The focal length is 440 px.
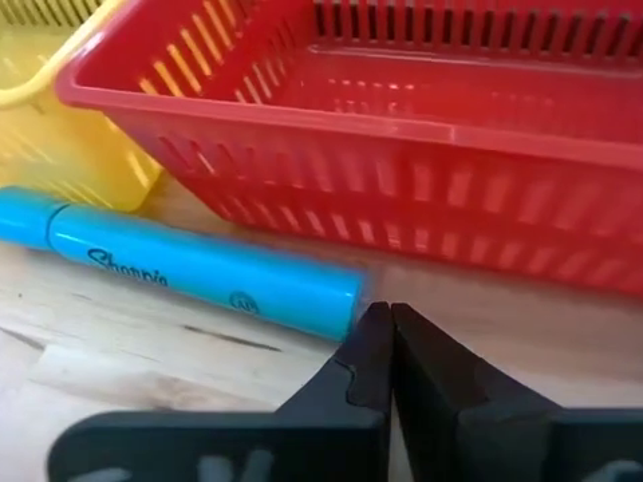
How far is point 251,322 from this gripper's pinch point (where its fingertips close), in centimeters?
3.7

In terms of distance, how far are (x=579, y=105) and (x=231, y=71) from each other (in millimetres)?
114

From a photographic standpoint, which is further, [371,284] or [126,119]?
[371,284]

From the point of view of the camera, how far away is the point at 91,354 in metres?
0.119

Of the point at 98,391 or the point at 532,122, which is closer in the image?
the point at 98,391

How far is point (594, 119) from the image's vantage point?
0.135m

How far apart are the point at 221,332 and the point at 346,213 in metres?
0.047

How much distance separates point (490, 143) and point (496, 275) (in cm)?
5.9

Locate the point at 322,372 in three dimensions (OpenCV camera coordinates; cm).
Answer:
(0.0, 2.1, 7.0)

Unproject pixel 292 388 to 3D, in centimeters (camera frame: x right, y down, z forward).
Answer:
(-0.7, 3.6, 10.6)

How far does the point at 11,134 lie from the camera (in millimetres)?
106

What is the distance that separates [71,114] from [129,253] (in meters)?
0.035

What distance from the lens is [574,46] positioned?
14.6 centimetres

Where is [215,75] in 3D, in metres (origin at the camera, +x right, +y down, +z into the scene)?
(-0.031, -0.049, 0.131)

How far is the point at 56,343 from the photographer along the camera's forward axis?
12.3 centimetres

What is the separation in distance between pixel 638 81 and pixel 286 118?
0.134 m

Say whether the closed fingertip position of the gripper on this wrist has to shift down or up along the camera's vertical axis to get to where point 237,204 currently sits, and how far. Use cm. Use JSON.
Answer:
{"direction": "up", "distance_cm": 2.9}

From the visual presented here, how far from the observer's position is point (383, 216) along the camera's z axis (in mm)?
98

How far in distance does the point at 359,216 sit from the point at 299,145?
0.029 m

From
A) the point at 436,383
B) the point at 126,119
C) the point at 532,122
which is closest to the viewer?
the point at 436,383

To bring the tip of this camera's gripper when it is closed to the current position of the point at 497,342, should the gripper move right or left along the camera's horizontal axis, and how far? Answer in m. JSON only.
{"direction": "right", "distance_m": 0.026}

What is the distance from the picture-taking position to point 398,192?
85mm

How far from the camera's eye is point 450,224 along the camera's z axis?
0.303 ft

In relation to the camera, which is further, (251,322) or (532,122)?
(532,122)

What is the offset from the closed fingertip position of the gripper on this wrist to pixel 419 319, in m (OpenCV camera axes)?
(0.004, -0.002, -0.015)

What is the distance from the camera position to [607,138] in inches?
5.15

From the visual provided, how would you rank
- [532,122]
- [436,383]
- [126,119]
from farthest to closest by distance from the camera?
[532,122] → [126,119] → [436,383]
